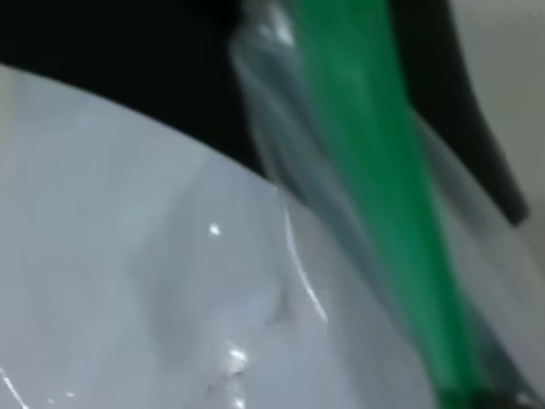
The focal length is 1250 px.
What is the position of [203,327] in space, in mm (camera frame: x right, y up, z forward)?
(-16, -28, 293)

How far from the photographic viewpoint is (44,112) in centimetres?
33.9

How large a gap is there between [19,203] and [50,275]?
0.081 ft

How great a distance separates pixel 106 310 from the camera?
1.006 ft

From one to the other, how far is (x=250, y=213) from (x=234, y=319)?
2.6 cm

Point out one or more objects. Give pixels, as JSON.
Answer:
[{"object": "green strip", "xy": [376, 127]}]

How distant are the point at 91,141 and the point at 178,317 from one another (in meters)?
0.059

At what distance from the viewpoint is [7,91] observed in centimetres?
34.7

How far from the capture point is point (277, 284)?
0.944 ft

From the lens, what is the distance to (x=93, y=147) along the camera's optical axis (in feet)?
1.073

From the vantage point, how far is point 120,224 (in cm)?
31.5

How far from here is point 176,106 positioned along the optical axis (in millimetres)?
150

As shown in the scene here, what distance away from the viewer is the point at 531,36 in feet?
0.946

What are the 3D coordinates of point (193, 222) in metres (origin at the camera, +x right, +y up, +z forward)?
(-0.019, -0.004, 0.304)
